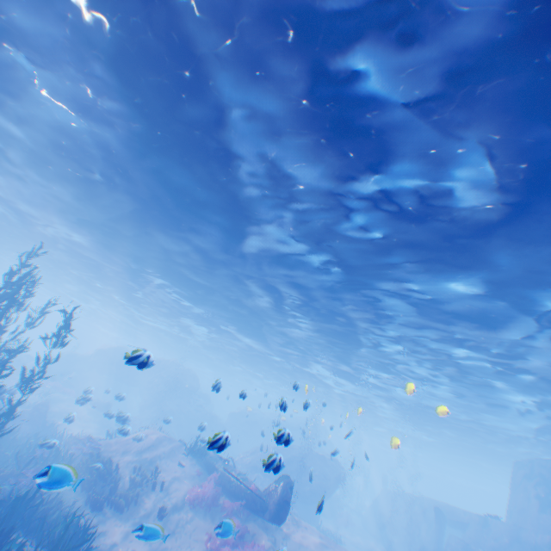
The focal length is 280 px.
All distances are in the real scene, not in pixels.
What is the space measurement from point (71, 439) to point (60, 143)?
17480 millimetres

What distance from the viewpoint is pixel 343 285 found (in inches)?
530

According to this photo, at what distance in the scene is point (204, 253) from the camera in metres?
15.6

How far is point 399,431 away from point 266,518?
126ft

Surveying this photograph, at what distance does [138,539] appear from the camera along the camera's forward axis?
10938mm

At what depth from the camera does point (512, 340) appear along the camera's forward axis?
12.5 metres

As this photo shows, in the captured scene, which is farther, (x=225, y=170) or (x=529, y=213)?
(x=225, y=170)

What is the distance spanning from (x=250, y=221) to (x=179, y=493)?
1381cm

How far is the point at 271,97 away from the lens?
7188 millimetres

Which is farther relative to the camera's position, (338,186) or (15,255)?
(15,255)

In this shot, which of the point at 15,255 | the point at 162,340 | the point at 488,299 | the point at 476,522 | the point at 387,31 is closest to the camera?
the point at 387,31

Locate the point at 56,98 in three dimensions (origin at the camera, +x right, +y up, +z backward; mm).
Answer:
(-7717, 6231, -9703)

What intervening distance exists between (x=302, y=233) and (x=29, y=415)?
25.2 metres

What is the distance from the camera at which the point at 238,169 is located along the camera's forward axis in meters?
9.59

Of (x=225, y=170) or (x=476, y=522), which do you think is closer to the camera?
(x=225, y=170)

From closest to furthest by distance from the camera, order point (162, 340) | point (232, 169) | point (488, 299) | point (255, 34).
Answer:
point (255, 34)
point (232, 169)
point (488, 299)
point (162, 340)

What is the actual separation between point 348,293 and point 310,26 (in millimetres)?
10628

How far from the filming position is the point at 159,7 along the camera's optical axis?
20.8 ft

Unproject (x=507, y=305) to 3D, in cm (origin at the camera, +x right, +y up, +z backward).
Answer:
(903, -116, -1072)

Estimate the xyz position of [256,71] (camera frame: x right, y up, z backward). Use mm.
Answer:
(-456, 5018, -6789)

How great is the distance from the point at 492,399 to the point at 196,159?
23797 millimetres

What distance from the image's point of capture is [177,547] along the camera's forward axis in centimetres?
1106

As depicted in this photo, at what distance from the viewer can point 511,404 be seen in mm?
18703
